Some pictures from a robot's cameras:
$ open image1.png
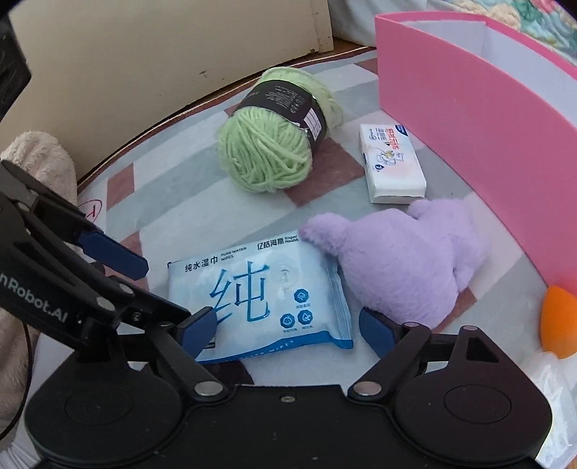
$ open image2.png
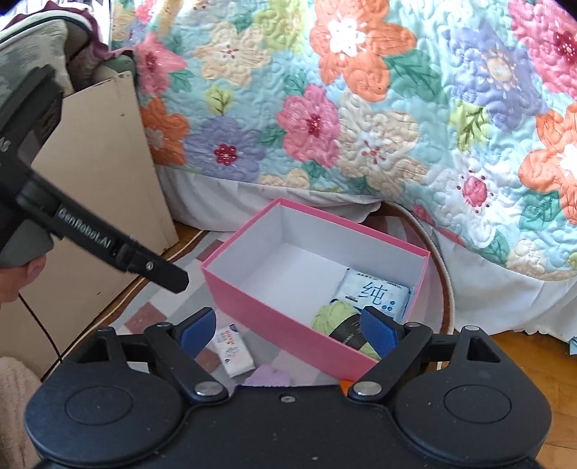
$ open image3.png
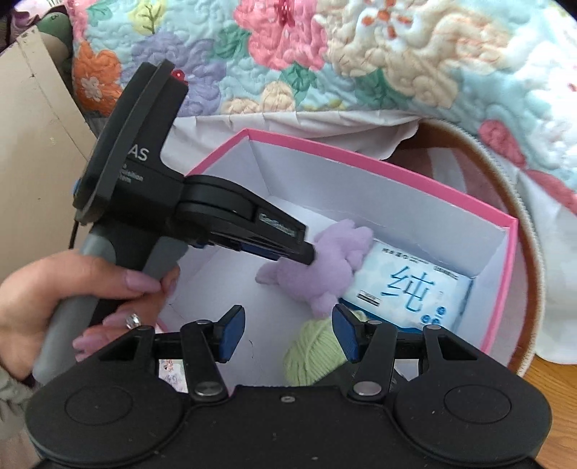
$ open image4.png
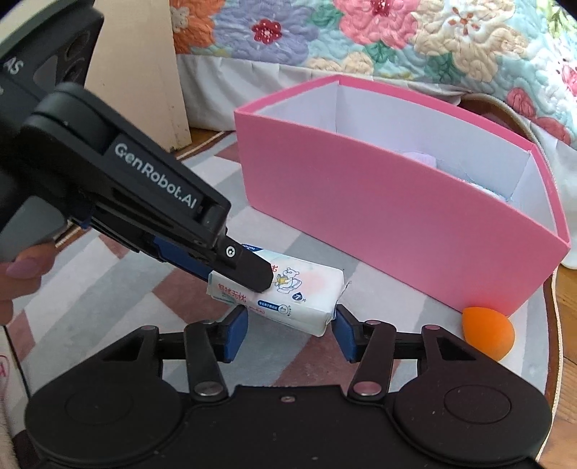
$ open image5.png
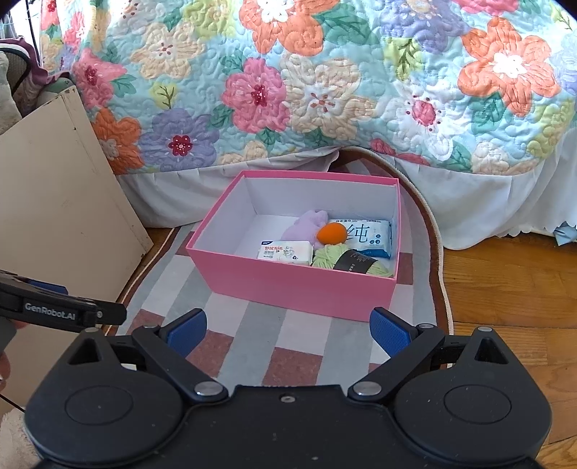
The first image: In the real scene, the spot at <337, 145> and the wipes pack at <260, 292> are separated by 156 millimetres, point to point.
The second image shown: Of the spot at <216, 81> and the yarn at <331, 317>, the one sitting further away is the spot at <216, 81>.
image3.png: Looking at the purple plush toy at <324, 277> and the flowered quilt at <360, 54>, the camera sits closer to the flowered quilt.
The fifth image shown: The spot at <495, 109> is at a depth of 248 millimetres.
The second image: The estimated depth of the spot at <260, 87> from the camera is 439 millimetres.
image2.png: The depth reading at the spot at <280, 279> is 489 millimetres.
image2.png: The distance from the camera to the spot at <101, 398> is 45 millimetres.
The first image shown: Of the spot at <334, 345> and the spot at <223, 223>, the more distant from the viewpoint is the spot at <223, 223>.
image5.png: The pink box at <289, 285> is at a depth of 343 millimetres.
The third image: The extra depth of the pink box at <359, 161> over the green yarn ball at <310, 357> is 46 millimetres.
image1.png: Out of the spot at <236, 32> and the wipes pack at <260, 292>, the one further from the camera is the spot at <236, 32>.
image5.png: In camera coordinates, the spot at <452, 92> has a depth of 273 millimetres.
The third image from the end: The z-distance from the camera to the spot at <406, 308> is 219 millimetres.
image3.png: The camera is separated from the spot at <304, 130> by 293 millimetres.
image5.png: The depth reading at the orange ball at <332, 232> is 413 millimetres.
